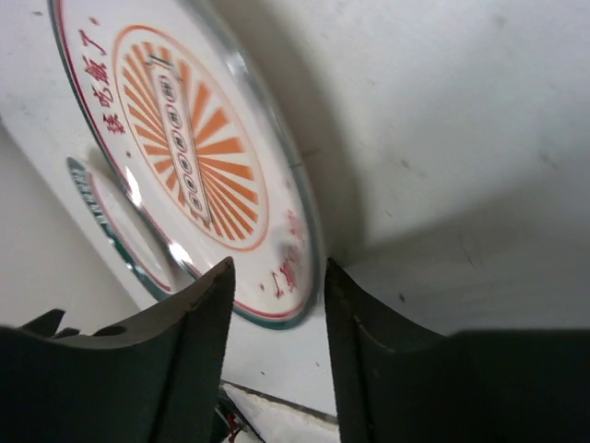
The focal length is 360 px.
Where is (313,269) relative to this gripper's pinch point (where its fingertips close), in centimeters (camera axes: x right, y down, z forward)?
(1.4, 0.0, -0.8)

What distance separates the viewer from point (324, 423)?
26.3 centimetres

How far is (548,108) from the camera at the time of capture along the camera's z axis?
0.064m

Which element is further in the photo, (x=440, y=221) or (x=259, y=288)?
(x=259, y=288)

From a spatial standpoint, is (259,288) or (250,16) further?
(259,288)

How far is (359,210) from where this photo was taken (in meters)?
0.115

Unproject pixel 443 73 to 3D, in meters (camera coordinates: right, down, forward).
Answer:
(0.031, -0.032, 0.074)

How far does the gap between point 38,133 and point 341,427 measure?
56.0 centimetres

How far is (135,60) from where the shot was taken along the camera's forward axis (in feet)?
0.503

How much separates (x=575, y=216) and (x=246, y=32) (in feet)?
0.314

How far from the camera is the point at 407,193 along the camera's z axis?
0.098 meters

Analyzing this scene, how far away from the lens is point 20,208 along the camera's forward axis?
0.816 metres

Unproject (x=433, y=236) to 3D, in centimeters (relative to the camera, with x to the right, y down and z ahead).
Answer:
(3.8, 0.3, 10.0)

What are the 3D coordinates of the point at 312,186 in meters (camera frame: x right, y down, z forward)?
(0.006, -0.014, 0.124)

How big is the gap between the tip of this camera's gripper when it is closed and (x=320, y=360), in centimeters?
8.7

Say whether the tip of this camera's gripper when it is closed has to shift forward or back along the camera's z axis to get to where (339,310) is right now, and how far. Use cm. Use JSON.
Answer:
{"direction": "back", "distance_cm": 4.2}

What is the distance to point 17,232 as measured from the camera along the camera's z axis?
80.1cm

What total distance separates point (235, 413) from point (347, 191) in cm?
54.4

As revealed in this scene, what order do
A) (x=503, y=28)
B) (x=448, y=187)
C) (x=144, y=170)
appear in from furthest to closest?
(x=144, y=170) → (x=448, y=187) → (x=503, y=28)

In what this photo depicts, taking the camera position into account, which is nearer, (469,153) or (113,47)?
(469,153)

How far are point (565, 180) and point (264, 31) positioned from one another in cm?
8.3

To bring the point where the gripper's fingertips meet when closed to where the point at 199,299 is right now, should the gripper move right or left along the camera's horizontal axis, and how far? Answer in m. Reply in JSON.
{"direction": "left", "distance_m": 0.020}

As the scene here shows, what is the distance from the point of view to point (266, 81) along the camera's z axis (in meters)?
0.110

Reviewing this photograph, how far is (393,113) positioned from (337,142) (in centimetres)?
2.2

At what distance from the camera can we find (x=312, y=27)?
90 mm

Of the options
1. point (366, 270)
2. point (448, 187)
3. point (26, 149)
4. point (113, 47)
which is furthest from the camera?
point (26, 149)

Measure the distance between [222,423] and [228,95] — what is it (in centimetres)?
56.3
